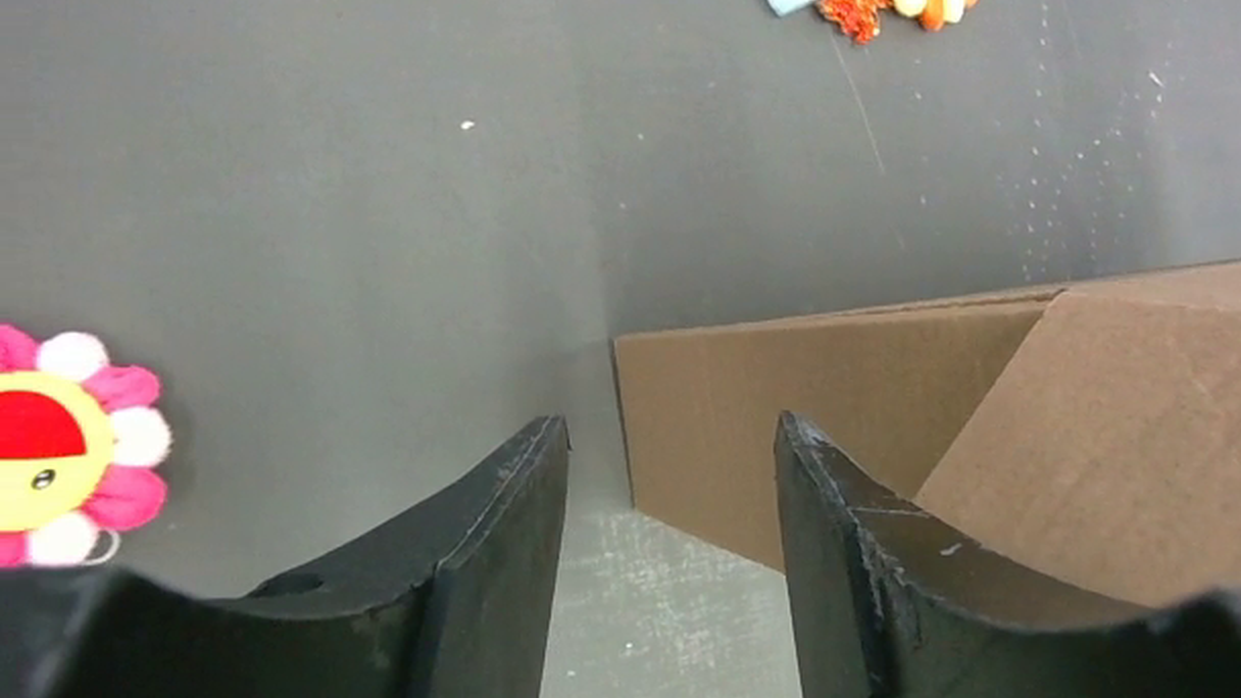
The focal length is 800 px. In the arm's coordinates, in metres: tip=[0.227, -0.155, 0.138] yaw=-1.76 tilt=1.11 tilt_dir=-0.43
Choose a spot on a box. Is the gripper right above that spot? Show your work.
Box: pixel (1105, 431)
Where the gripper would land: (511, 453)
Error right in the image ~ 0.024 m
Error up in the image ~ -0.004 m
Image right, in the arm's axes = (cos(yaw), sin(yaw)) = (cos(-1.76), sin(-1.76)) = (-0.188, -0.982)
Image up, in the arm's axes = (-sin(yaw), cos(yaw)) = (0.982, -0.188)
Move = error right * image right + error up * image up = 0.024 * (-0.188, -0.982) + (-0.004) * (0.982, -0.188) = (-0.008, -0.023) m
Target = tip + move = (0.227, -0.155) + (-0.008, -0.023) = (0.219, -0.178) m
Distance to move = sqrt((-0.008)**2 + (-0.023)**2) = 0.024 m
Lined up (within 0.02 m)? 0.024 >= 0.02, so no
